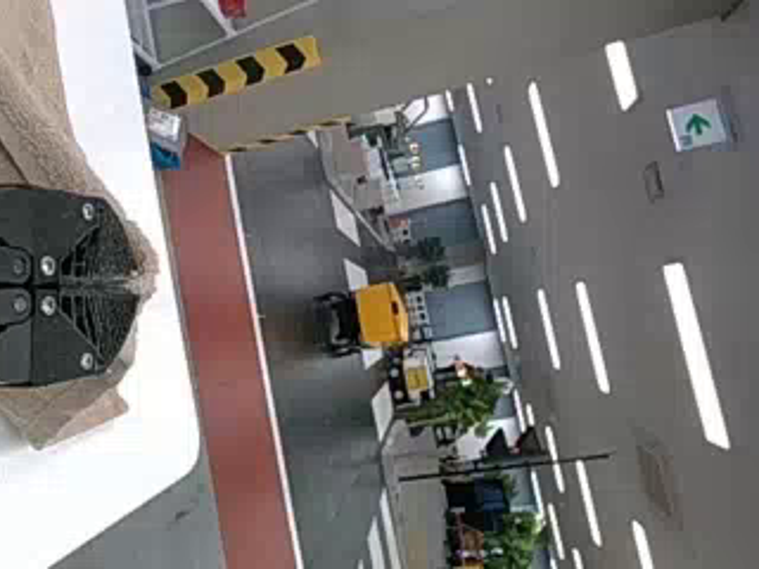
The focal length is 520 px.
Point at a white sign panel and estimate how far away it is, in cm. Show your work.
Position in the image: (677, 136)
Edge pixels: (694, 102), (704, 146)
Apparent span = √((704 - 694)² + (146 - 102)²) = 45 px
Physical span ≈ 23.1 cm
Depth = focal length · physical span / apparent span = 520 · 23.1 / 45 = 266.9 cm
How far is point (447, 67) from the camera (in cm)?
250.5
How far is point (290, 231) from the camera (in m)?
4.394
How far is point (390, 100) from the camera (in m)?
2.745
